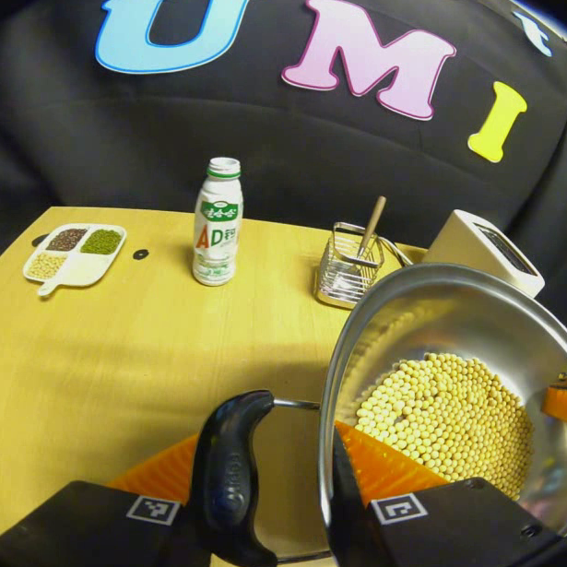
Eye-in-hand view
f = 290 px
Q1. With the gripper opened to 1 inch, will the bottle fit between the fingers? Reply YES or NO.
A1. NO

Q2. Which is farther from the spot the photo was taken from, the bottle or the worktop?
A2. The bottle

